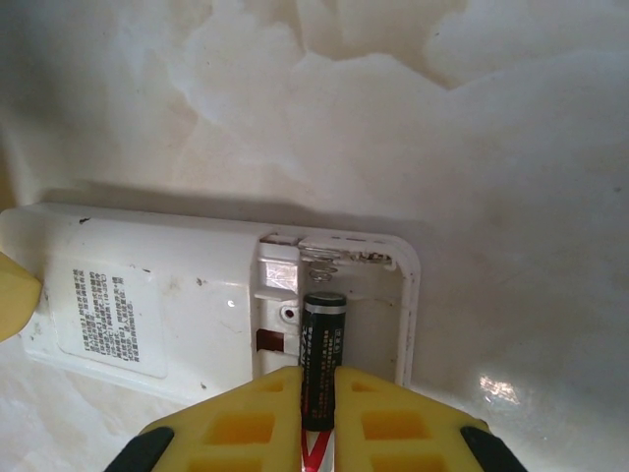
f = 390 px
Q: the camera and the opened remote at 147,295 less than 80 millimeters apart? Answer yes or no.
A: No.
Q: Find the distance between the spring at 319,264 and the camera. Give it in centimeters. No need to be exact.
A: 9 centimeters.
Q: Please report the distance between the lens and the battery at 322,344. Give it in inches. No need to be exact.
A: 4 inches.
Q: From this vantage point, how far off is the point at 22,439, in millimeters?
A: 166 millimeters.
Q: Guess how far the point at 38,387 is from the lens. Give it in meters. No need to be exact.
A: 0.15 meters.
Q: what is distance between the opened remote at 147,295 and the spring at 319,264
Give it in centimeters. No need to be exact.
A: 5 centimeters.
